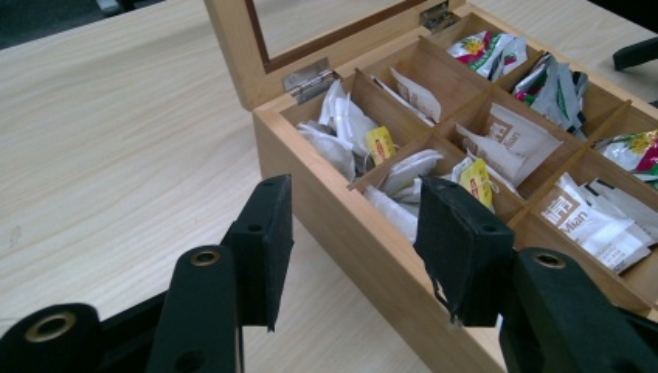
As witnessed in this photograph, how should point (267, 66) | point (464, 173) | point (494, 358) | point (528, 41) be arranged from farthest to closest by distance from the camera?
point (528, 41), point (267, 66), point (464, 173), point (494, 358)

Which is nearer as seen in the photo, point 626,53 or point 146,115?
point 146,115

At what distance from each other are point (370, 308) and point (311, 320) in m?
0.040

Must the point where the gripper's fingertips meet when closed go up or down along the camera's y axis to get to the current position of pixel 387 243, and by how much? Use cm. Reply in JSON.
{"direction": "down", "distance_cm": 2.1}

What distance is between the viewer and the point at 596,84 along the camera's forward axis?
0.248m

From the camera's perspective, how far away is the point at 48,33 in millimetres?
1348

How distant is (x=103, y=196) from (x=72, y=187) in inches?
1.06

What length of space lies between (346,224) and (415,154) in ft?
0.207

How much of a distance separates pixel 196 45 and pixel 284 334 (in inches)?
12.04

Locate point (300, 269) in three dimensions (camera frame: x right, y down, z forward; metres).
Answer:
(-0.020, 0.057, 0.234)

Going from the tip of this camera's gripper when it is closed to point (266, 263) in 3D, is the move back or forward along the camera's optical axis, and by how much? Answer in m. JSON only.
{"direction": "back", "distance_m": 0.038}

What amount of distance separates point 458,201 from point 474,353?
10.2cm

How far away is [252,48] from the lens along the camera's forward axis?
19.6 centimetres

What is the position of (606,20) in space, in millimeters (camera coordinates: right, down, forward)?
(366, -219, 442)

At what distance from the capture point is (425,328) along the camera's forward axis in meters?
0.179

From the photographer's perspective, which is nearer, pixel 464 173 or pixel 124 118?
pixel 464 173

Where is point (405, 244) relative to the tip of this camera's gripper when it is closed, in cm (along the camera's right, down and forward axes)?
(2.9, 2.1, 5.4)

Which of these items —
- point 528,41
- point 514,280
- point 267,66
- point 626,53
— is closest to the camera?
point 514,280

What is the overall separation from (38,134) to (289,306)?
0.258 metres

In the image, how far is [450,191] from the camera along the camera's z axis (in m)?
0.094

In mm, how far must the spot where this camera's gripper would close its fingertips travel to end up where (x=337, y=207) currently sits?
72

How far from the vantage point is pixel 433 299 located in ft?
0.511

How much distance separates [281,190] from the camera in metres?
0.096

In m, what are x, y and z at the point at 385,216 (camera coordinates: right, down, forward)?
(0.031, 0.016, 0.183)

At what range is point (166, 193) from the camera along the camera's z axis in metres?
0.259

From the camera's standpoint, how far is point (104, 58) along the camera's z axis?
0.338m

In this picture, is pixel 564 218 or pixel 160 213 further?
pixel 160 213
